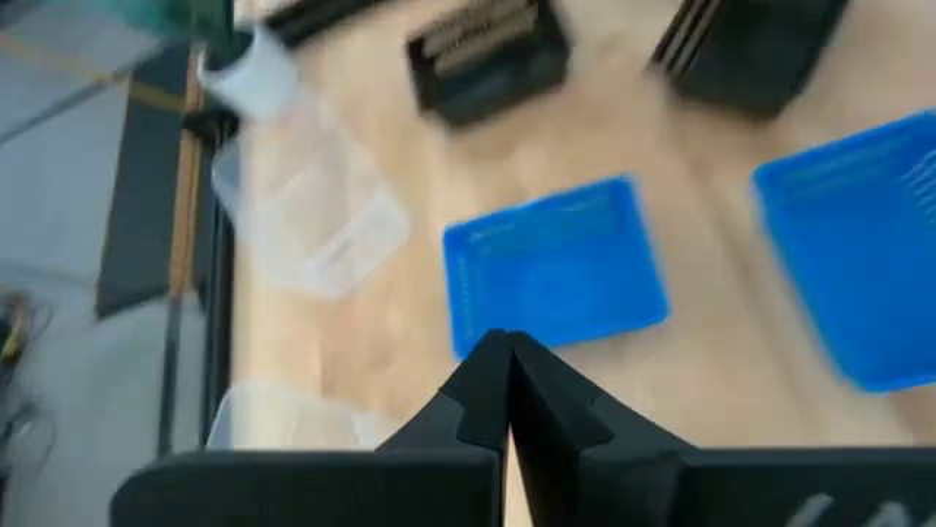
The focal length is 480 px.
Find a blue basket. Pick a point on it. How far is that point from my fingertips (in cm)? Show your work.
Where the fingertips would meet: at (515, 351), depth ≈ 11.0 cm
Blue basket: at (846, 192), depth ≈ 33.9 cm
Forward = object depth - fingertip depth = 33.9 - 11.0 = 22.9 cm
Right of the fingertips ≈ 26.1 cm
Down from the fingertips ≈ -7.4 cm
Straight-line distance = √(forward² + right² + down²) = √(22.9² + 26.1² + (-7.4)²) = 35.5 cm
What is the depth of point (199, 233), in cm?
60.2
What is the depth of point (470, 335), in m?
0.36
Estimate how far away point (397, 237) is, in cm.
47.1
